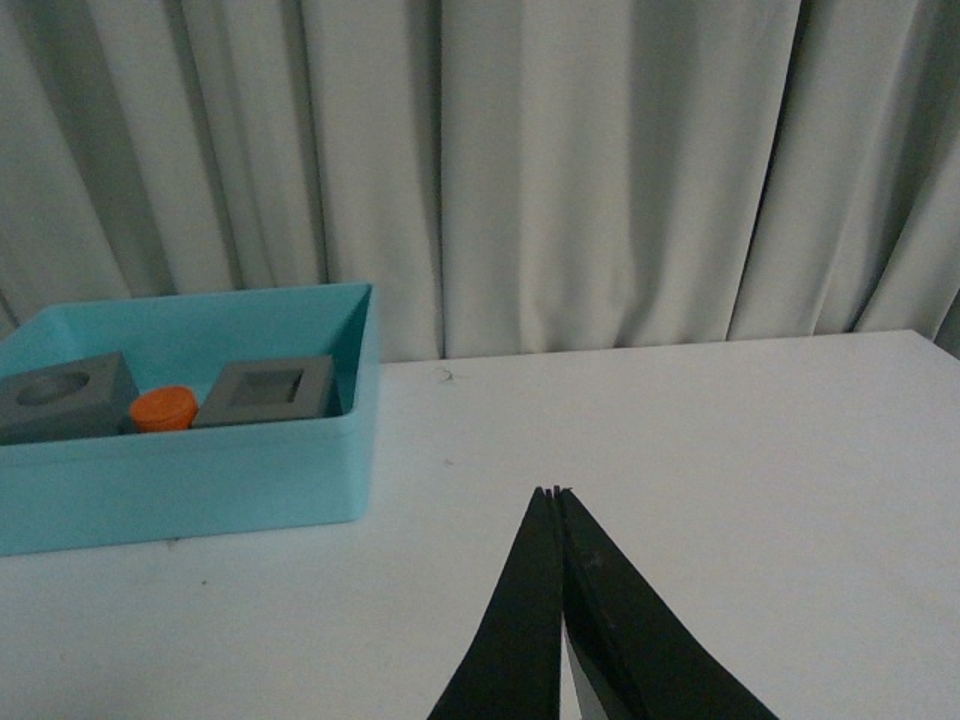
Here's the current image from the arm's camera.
Measured sideways from the fingers, the position of the blue box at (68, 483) is 11.2 inches left.
Along the gripper's pointing direction, the blue box lies ahead of the fingertips by 8.9 inches.
